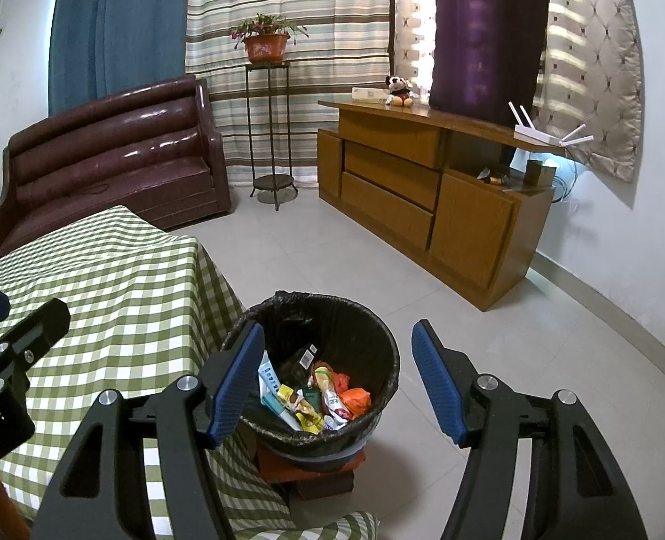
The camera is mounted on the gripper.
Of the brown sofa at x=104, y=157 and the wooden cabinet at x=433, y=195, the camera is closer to the wooden cabinet.
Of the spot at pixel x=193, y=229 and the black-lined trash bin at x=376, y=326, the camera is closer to the black-lined trash bin at x=376, y=326.
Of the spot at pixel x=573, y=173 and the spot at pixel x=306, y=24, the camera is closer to the spot at pixel x=573, y=173.
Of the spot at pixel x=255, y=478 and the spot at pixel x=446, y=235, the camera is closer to the spot at pixel x=255, y=478.
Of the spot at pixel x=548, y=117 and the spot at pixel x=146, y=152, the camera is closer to the spot at pixel x=548, y=117.
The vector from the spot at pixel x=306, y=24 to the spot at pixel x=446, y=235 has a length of 168.5 centimeters.
